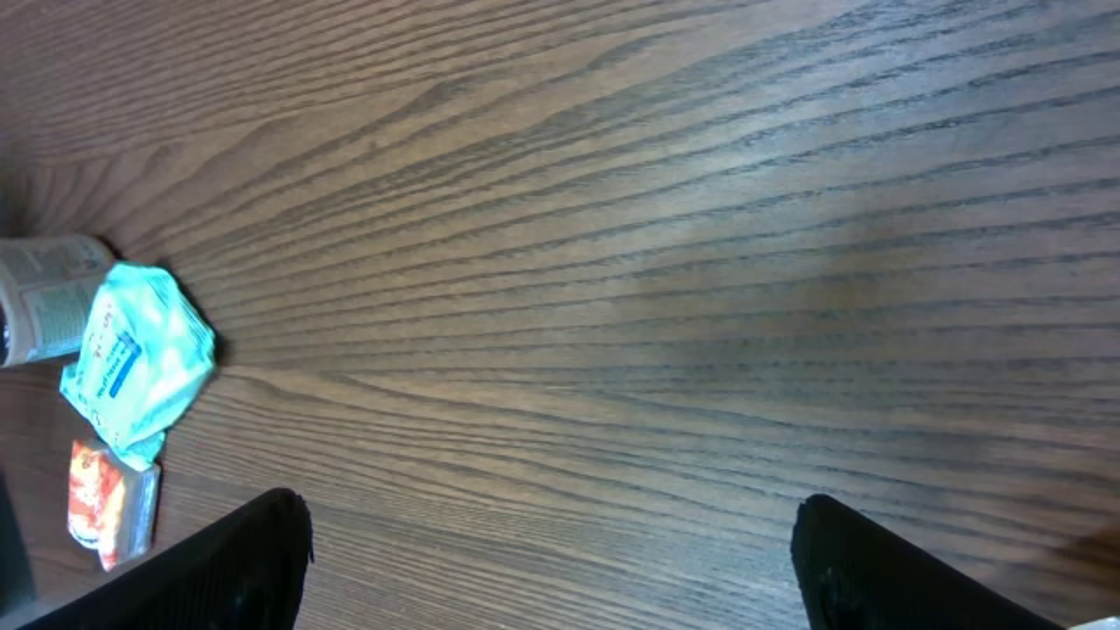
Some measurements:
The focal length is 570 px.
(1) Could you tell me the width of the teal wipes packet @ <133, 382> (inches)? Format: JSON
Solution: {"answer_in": 2.7}
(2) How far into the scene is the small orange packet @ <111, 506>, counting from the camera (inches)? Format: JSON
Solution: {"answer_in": 13.5}
